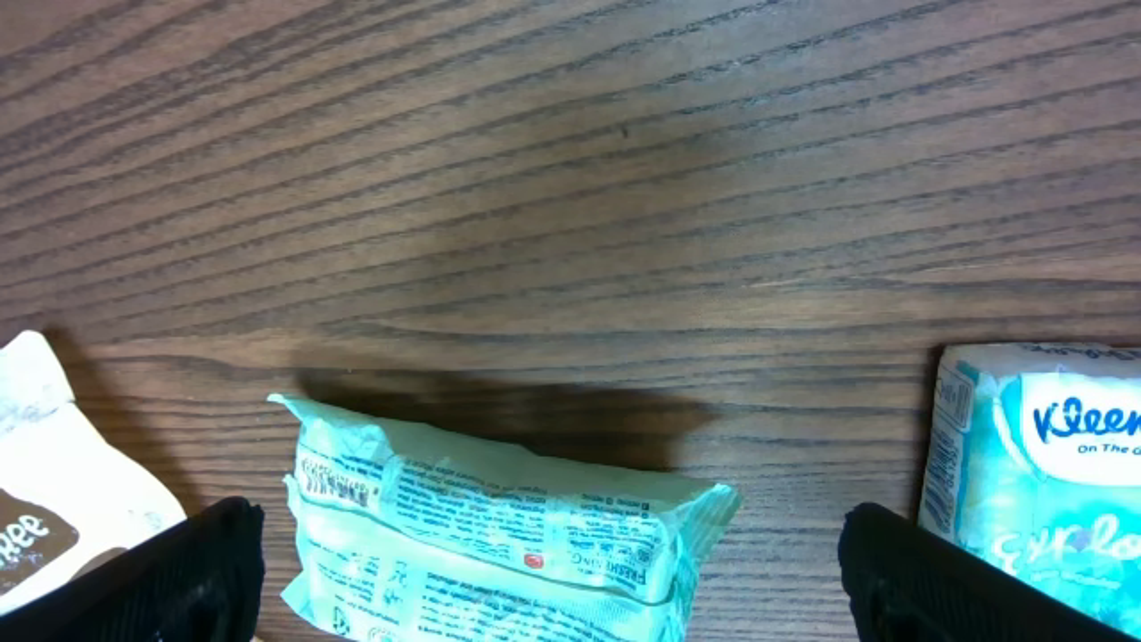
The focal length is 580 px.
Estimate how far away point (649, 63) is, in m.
0.138
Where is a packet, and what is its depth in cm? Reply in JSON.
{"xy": [84, 505], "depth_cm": 19.0}
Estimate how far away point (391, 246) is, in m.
0.161
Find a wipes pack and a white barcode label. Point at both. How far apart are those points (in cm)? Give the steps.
Wipes pack: pixel (473, 541), depth ≈ 15.0 cm
White barcode label: pixel (945, 457), depth ≈ 13.9 cm
Gap in the image plane ≈ 11.9 cm
Depth gap = 15.0 - 13.9 = 1.1 cm
Total distance = √(gap in the image plane² + depth gap²) = √(11.9² + 1.1²) = 12.0 cm
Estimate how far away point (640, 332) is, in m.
0.157
